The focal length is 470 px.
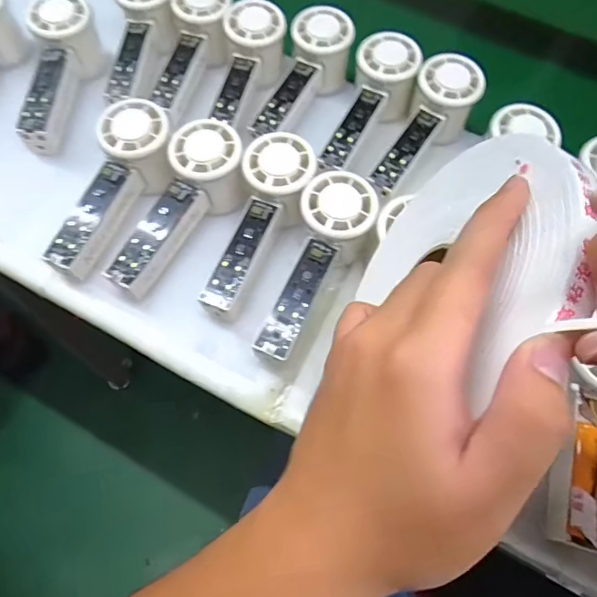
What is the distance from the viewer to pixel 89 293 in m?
0.376

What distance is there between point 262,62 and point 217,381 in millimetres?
309

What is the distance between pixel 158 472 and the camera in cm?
102.8

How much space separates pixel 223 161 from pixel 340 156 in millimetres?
105

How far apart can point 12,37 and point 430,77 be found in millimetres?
411

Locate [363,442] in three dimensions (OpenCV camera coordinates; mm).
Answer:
(21, 47, 153)

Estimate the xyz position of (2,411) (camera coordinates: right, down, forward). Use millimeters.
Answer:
(-639, 243, 1015)

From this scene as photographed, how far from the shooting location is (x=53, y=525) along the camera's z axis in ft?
3.339

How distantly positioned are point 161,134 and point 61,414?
904mm

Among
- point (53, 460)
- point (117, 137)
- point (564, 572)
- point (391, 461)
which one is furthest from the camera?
point (53, 460)

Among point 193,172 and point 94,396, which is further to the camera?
point 94,396

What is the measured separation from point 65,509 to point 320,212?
1007 mm

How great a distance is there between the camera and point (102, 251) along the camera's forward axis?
381 millimetres

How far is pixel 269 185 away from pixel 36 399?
0.933 meters

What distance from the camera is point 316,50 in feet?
1.421

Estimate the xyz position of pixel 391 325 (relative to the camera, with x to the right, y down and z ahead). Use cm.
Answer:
(3.3, 1.0, 16.8)

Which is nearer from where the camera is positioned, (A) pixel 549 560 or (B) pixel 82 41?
(A) pixel 549 560

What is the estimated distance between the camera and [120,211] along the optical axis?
38.8 centimetres

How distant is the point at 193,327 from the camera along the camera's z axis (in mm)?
365

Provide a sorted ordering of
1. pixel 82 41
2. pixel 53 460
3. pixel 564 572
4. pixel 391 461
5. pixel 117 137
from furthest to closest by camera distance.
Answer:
pixel 53 460 → pixel 82 41 → pixel 117 137 → pixel 564 572 → pixel 391 461

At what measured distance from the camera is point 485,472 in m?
0.132

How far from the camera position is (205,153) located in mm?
367
